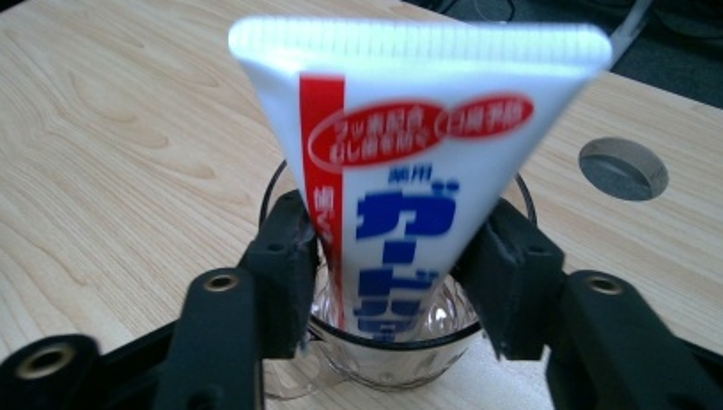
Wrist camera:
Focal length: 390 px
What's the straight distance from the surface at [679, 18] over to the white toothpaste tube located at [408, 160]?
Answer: 71.1 inches
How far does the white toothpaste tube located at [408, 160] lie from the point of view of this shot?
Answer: 2.5 inches
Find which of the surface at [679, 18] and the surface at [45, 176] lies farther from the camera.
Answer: The surface at [679, 18]
